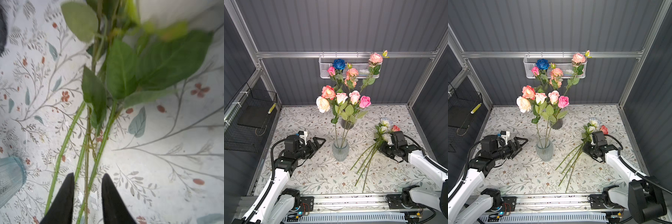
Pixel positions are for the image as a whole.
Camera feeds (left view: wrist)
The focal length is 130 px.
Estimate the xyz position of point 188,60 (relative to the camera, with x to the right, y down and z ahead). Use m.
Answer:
(0.059, -0.039, 0.113)

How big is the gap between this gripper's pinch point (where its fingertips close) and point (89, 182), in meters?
0.099

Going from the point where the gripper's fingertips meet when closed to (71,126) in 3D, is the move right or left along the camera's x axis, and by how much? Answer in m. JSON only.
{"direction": "left", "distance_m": 0.040}

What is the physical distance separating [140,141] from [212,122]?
63mm

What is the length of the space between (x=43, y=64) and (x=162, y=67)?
0.556 feet

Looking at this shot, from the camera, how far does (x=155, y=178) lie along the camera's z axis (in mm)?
150

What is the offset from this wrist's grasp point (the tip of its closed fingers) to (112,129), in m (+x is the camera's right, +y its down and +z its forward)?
(0.018, -0.029, 0.065)

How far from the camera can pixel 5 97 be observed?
0.755ft

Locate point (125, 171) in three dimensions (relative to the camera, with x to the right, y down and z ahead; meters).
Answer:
(0.015, 0.068, 0.161)

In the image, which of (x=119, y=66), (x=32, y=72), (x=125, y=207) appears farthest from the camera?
(x=32, y=72)

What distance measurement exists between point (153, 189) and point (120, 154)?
0.048 metres

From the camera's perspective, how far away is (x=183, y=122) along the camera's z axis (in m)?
0.134

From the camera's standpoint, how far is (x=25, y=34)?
0.610 ft

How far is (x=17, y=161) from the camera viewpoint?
23.4cm

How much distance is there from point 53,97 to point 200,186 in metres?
0.200

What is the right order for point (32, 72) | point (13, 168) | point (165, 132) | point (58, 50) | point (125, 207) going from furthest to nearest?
point (13, 168)
point (32, 72)
point (58, 50)
point (165, 132)
point (125, 207)

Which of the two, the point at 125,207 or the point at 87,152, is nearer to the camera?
the point at 125,207

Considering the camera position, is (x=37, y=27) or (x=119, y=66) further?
(x=37, y=27)

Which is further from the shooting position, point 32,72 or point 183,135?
point 32,72

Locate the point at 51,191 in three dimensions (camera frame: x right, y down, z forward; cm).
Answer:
(-10.8, 13.3, 21.1)

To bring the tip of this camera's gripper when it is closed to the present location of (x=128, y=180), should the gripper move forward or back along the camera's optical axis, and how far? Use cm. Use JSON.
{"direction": "forward", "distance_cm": 6.8}

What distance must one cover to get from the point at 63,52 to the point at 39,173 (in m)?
0.210

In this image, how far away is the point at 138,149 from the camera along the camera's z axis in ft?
0.497

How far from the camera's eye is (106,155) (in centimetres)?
16.6

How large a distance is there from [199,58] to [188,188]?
11.3cm

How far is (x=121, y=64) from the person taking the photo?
0.117m

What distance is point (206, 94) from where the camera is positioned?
12.5cm
